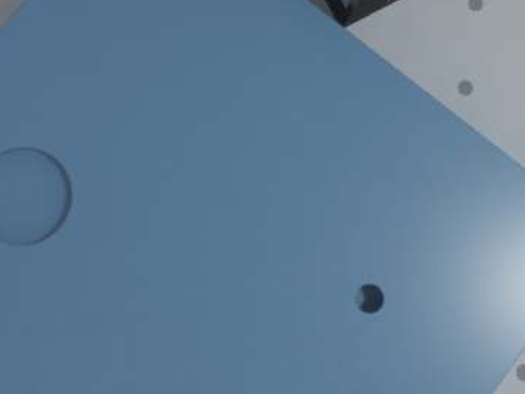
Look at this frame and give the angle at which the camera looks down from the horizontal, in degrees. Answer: 84°
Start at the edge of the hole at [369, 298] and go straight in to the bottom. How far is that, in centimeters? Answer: 0.9 centimetres
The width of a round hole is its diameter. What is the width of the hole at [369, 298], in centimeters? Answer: 0.9 centimetres
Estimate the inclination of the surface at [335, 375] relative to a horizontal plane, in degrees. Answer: 0°
